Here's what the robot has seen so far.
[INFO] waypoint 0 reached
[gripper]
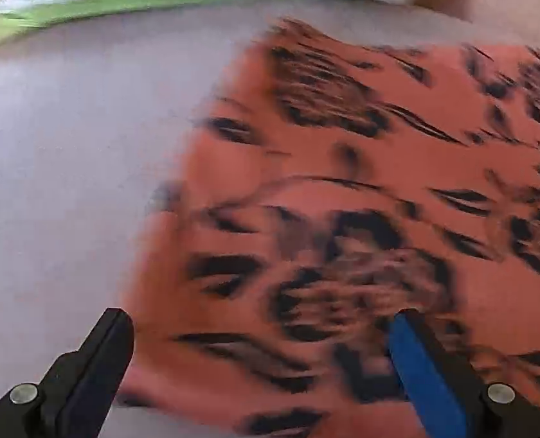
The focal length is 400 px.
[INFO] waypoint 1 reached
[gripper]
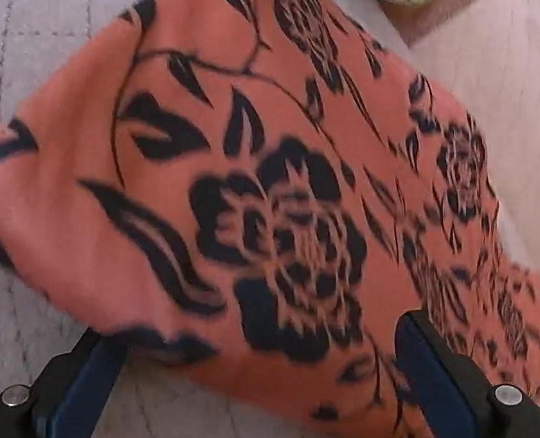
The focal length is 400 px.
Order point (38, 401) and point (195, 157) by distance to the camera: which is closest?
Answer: point (38, 401)
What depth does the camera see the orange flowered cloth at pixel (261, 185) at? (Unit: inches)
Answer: about 5.0 inches
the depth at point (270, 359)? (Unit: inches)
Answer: about 4.3 inches
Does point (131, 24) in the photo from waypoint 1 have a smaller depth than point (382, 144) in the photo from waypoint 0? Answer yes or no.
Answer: yes
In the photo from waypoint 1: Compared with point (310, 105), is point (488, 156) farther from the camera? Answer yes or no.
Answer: yes
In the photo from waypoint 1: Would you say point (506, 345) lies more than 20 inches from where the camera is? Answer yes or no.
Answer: no
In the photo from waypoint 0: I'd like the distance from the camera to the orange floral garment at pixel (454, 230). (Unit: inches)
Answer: about 6.2 inches
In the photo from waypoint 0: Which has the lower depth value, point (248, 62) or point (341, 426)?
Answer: point (341, 426)
